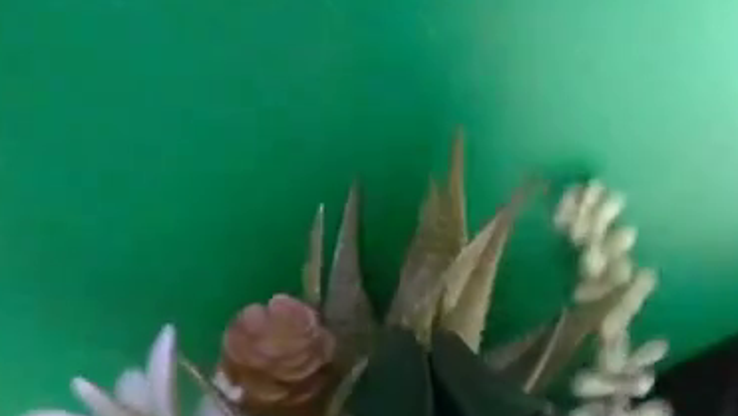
Camera-wise, the point at (575, 353) or the point at (243, 48), which is closer?
Answer:
point at (243, 48)
Give me the range from the camera to the point at (605, 186). In inches, please. Round it. Number only.
Answer:
6
What distance separates the point at (293, 34) from the point at (130, 160) (inches)? Round it. Number only.
Answer:
2
The point at (575, 353) to the point at (261, 391), how far (inches)? Round it. Number only.
Answer:
3
Straight-line distance, the point at (243, 48) to the point at (593, 48) (inches)? Round it. Number only.
Answer:
3
What's the distance to the point at (593, 48) from the camera position (inches)? Round it. Number only.
Answer:
5
Looking at this photo, what's the depth of the point at (130, 160) (inches)? Round it. Number only.
Answer:
6
What distance separates the point at (293, 34) from the camera (inches)? Round it. Number only.
Answer:
5
